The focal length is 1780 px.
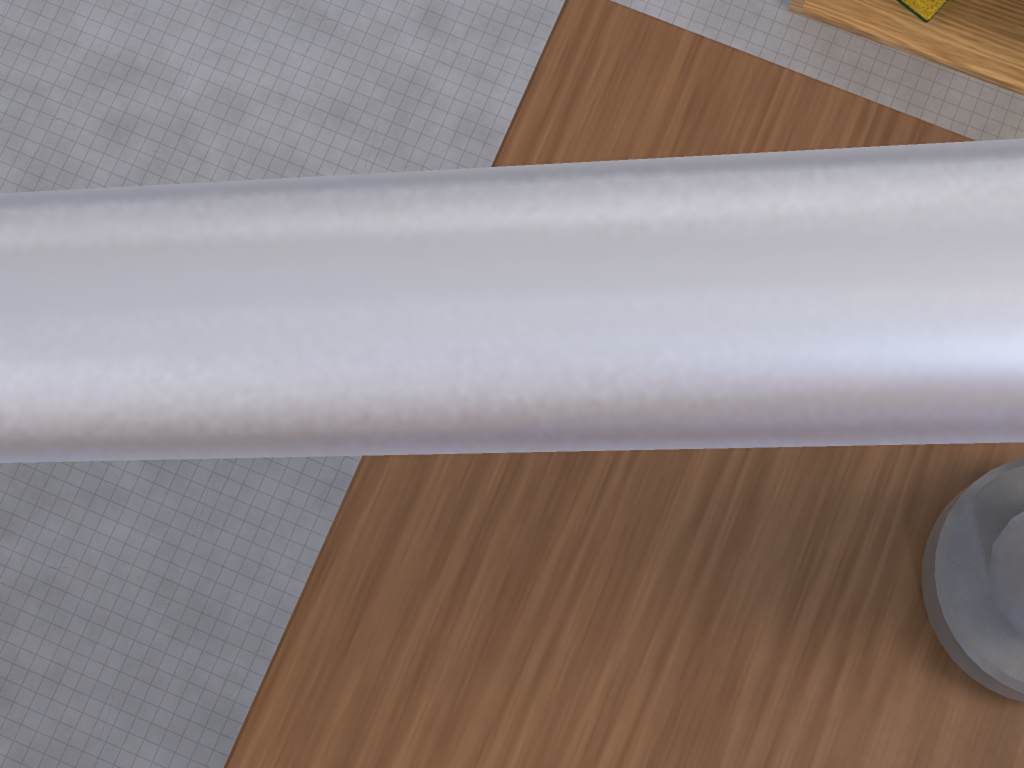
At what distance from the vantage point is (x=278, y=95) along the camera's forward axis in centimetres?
185.9

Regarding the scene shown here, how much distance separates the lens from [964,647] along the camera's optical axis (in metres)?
0.82

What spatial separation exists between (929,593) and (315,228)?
20.50 inches

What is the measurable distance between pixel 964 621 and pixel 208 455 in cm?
49.4

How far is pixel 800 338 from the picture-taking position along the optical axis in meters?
0.37

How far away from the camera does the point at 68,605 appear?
173.0 cm

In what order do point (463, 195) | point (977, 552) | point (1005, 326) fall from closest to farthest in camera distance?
point (1005, 326)
point (463, 195)
point (977, 552)

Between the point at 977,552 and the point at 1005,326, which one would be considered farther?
the point at 977,552

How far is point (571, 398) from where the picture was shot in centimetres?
38.9

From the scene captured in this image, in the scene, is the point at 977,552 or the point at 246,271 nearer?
the point at 246,271

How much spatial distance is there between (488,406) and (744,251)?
0.217 feet

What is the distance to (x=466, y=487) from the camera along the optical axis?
86.8 centimetres

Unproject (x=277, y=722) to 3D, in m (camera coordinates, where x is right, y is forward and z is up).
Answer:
(-0.111, 0.841, -0.160)

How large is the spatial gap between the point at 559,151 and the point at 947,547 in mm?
277

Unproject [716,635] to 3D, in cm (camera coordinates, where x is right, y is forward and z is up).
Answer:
(9.8, 85.2, -12.0)

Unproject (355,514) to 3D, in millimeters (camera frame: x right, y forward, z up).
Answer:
(-76, 865, -63)

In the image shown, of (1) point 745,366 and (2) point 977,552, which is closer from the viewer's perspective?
(1) point 745,366

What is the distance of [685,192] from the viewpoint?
38.6 centimetres

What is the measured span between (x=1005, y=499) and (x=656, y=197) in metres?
0.50

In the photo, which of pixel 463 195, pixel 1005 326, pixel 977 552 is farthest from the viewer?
pixel 977 552

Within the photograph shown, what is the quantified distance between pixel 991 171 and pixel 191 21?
1.60m

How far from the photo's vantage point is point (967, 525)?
830 millimetres

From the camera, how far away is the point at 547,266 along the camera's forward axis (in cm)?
38.4
